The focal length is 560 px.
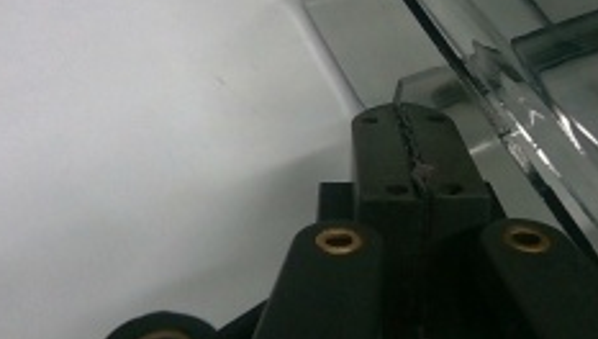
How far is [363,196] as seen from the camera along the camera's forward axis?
0.077 meters

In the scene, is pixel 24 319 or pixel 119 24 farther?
pixel 119 24

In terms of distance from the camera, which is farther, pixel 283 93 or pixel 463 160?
pixel 283 93

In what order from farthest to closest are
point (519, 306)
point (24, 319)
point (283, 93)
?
1. point (283, 93)
2. point (24, 319)
3. point (519, 306)

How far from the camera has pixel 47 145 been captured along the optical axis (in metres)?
0.130

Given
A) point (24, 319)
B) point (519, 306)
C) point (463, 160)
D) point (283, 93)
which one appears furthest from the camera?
point (283, 93)

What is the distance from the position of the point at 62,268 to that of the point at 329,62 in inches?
3.01

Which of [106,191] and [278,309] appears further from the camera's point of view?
[106,191]

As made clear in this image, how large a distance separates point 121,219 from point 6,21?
0.220 feet

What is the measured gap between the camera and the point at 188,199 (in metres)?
0.124

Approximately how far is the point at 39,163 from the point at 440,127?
0.291 ft

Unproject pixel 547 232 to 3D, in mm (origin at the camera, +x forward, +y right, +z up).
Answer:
(70, 32, -8)

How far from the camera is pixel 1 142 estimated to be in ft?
0.428

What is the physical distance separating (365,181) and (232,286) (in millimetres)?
47

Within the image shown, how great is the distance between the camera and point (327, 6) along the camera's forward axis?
134 mm

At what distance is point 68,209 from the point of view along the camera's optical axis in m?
0.123

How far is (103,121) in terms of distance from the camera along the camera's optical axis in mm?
133

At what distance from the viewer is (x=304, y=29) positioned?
14.7cm

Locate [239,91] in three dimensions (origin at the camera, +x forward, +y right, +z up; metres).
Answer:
(0.138, -0.014, 0.019)

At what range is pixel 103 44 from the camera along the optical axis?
144mm

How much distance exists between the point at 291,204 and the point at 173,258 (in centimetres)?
2.7

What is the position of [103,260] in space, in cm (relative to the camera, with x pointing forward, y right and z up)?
(11.7, -3.9, -1.8)
